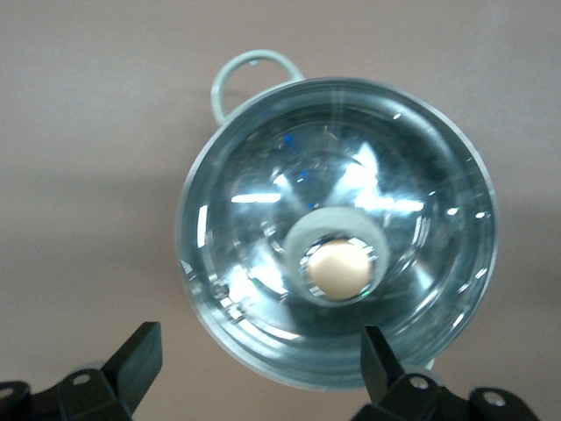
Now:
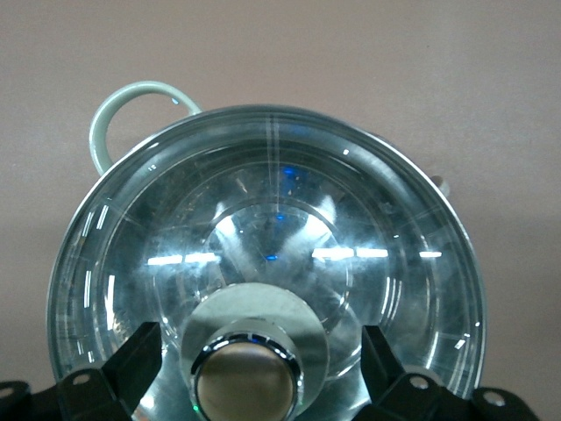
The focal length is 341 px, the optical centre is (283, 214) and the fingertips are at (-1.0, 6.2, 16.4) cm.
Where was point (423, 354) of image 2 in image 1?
[438, 287]
